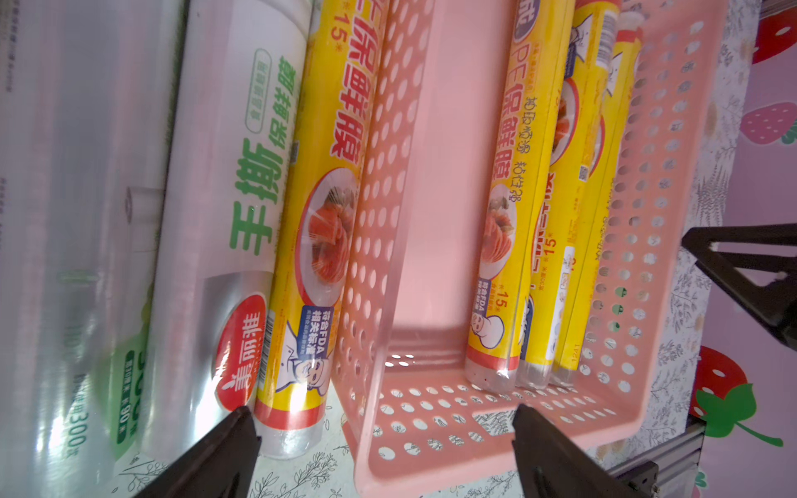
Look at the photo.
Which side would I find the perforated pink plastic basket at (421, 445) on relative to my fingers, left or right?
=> Right.
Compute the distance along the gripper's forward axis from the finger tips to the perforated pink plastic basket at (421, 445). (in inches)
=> 0.9 inches.
